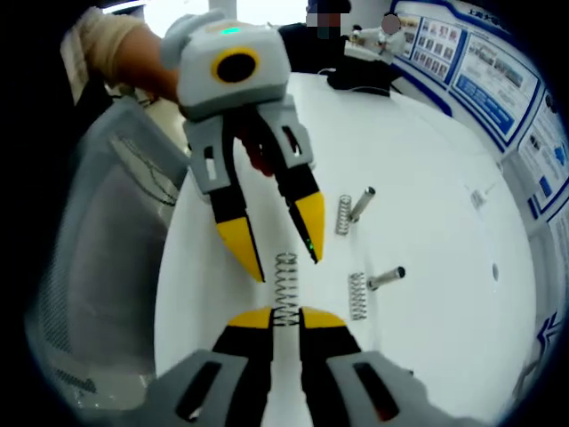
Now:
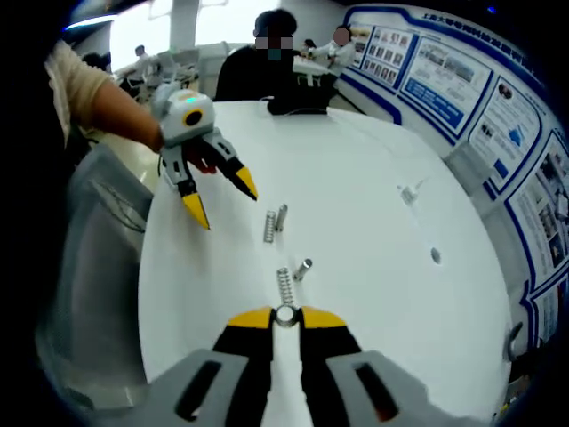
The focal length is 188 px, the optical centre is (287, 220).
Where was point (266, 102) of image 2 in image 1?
[325, 76]
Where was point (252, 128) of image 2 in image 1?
[314, 99]
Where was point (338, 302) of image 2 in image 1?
[411, 318]
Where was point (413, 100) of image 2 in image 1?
[465, 99]
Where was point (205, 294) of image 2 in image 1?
[250, 298]
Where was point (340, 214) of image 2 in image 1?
[418, 210]
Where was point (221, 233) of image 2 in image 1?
[279, 216]
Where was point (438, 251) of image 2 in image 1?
[498, 267]
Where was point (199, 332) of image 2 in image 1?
hidden
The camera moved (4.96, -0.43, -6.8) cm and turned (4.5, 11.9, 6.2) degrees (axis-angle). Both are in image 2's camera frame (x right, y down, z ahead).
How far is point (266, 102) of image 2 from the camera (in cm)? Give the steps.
Same point in image 1: (325, 76)
Lens distortion: too large to triangulate
Depth by eye ≈ 61.7 cm
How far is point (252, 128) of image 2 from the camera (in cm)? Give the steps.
Same point in image 1: (314, 99)
Lens distortion: too large to triangulate
Depth by eye ≈ 48.3 cm
